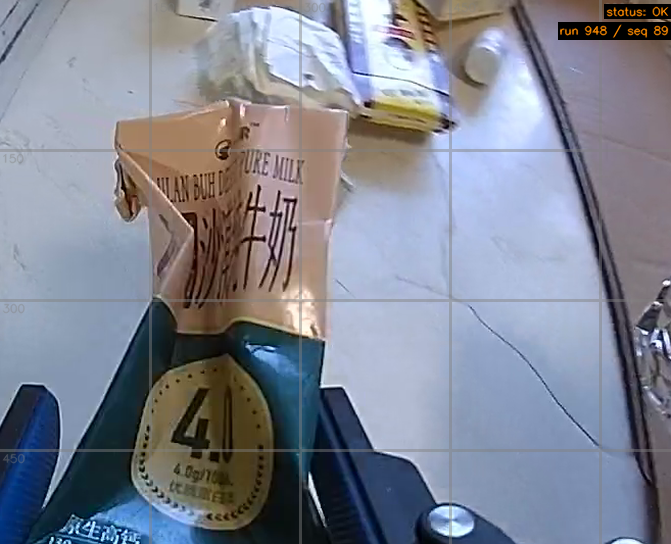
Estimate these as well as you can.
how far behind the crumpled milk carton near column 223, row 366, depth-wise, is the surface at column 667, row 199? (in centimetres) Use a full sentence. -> Along the optical axis, the surface at column 667, row 199 is offset behind the crumpled milk carton near column 223, row 366 by 26.6 cm.
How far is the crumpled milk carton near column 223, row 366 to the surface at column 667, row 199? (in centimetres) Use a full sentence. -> The distance of the crumpled milk carton near column 223, row 366 from the surface at column 667, row 199 is about 36.2 cm.
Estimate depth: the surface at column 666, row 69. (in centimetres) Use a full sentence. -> From the viewpoint of this photo, the surface at column 666, row 69 is 48.4 cm away.
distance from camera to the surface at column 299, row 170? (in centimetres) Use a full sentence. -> The camera sees the surface at column 299, row 170 at a depth of 12.9 cm.
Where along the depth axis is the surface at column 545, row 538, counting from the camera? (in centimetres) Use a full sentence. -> The picture puts the surface at column 545, row 538 at a depth of 23.3 cm.
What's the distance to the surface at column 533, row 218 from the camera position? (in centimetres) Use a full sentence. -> The surface at column 533, row 218 has a depth from the camera of 33.1 cm.
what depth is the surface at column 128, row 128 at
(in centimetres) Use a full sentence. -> As far as I can tell, the surface at column 128, row 128 is 13.9 cm from the camera.
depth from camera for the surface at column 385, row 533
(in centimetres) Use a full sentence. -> In this image, the depth of the surface at column 385, row 533 is roughly 7.7 cm.
